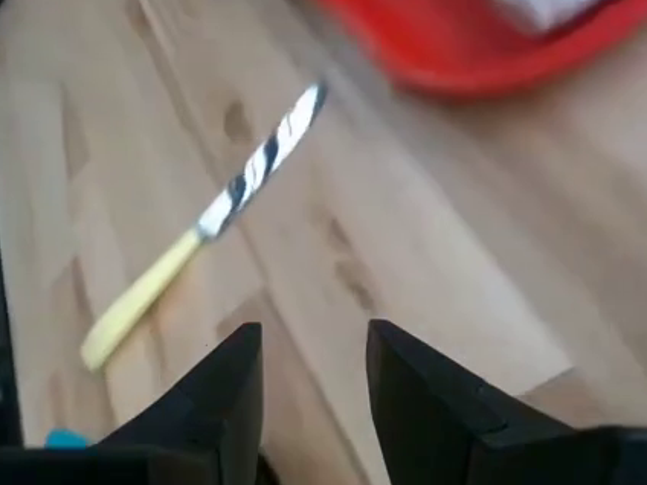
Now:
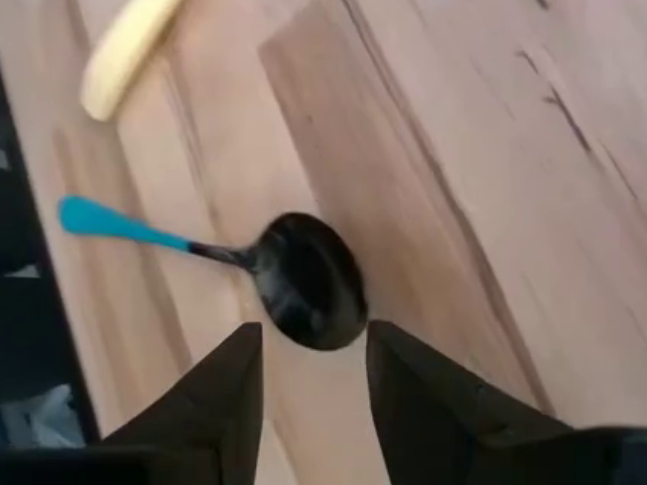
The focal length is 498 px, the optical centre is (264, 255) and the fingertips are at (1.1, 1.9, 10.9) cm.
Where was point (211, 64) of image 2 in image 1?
[180, 333]
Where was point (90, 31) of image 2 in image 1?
[93, 304]
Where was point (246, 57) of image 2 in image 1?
[205, 331]
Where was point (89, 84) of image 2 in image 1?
[90, 341]
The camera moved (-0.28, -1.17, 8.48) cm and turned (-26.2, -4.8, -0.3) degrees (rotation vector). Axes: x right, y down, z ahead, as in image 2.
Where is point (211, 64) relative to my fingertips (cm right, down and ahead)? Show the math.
In image 1: (180, 333)
Lens distortion: small
Corrected for the turn = (180, 333) rotated by (26.2, 4.8, 0.3) degrees = (221, 100)
Shift in y = 100 - 64 = 36 px
Pixels from centre = 100 - 255 = -155 px
Depth = (focal length * move down - pixels from centre * move ahead) / shift = (498 * (-1.17) - (-155) * 8.48) / 36 = (-582.66 - (-1314.4)) / 36 = 731.74 / 36 = 20.3 cm
Right of the camera = (x - centre x) * depth / focal length = (211 - 264) * 20.3 / 498 = -2.2 cm
Down from the camera = (y - centre y) * depth / focal length = (64 - 255) * 20.3 / 498 = -7.8 cm
From the fingertips = (right, down, depth) - fingertips = (-2.2, -7.8, 20.3) - (1.1, 1.9, 10.9) = (-3.3, -9.7, 9.4) cm
Between the fingers? no
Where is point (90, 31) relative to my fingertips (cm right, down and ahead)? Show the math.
In image 1: (93, 304)
Lens distortion: small
Corrected for the turn = (93, 304) rotated by (26.2, 4.8, 0.3) degrees = (130, 69)
Shift in x = 130 - 90 = 40 px
Pixels from centre = 130 - 264 = -134 px
Depth = (focal length * move right - pixels from centre * move ahead) / shift = (498 * (-0.28) - (-134) * 8.48) / 40 = (-139.44 - (-1136.32)) / 40 = 996.88 / 40 = 24.9 cm
Right of the camera: about -8.8 cm
Down from the camera: about -11.4 cm
From the fingertips = (right, down, depth) - fingertips = (-8.8, -11.4, 24.9) - (1.1, 1.9, 10.9) = (-9.9, -13.3, 14.0) cm
Between the fingers? no
